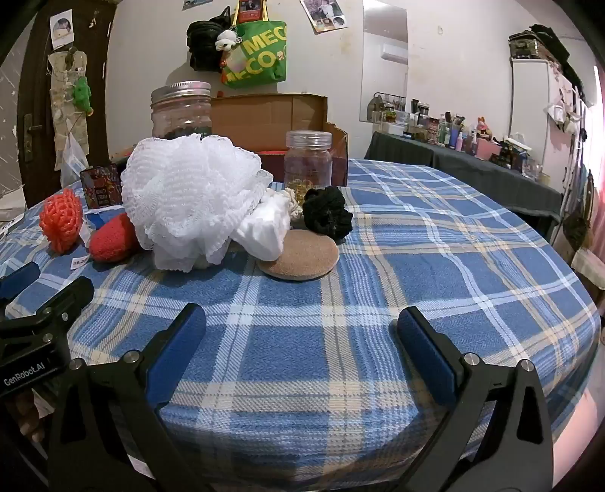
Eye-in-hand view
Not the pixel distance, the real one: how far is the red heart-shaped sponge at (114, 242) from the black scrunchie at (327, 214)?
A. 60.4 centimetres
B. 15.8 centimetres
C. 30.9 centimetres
B.
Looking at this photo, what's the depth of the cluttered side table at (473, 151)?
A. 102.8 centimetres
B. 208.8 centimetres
A.
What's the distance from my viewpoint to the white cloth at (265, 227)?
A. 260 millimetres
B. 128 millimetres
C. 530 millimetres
B.
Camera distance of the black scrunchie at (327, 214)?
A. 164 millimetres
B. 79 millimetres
A.
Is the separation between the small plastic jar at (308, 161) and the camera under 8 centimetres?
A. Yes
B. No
B.
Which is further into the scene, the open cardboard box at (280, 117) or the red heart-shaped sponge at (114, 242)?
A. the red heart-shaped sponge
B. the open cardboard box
B.
